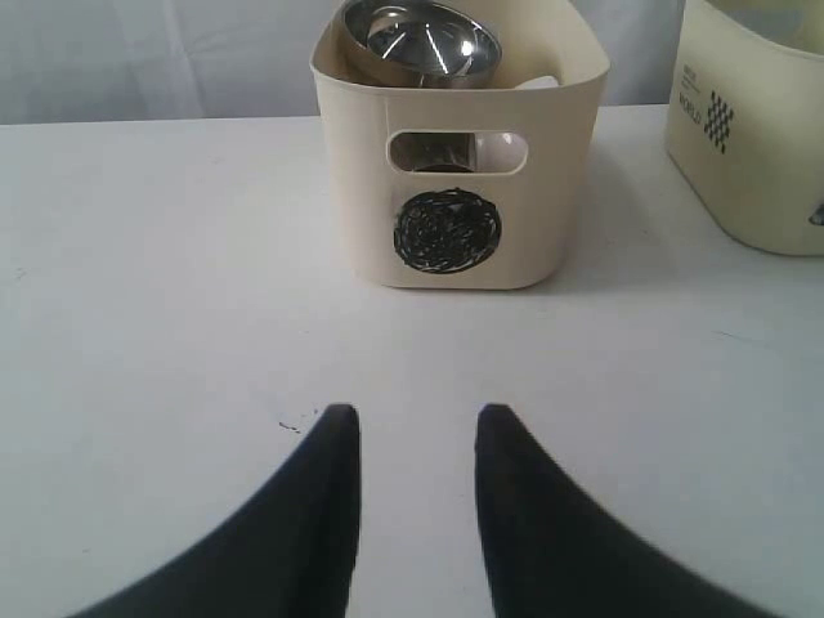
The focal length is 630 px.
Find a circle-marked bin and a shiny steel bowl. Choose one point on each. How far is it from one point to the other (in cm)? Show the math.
Circle-marked bin: at (484, 231), depth ~ 37.8 cm
Shiny steel bowl: at (407, 44), depth ~ 47.9 cm
Difference across the image ~ 15.5 cm
Depth difference = 47.9 - 37.8 = 10.1 cm
Straight-line distance = sqrt(difference across the image**2 + depth difference**2) = sqrt(15.5**2 + 10.1**2) = 18.5 cm
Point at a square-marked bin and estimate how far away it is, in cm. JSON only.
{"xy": [744, 128], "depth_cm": 43.0}
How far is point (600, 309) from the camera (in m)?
0.411
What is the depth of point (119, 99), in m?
0.719
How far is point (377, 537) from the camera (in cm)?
27.7
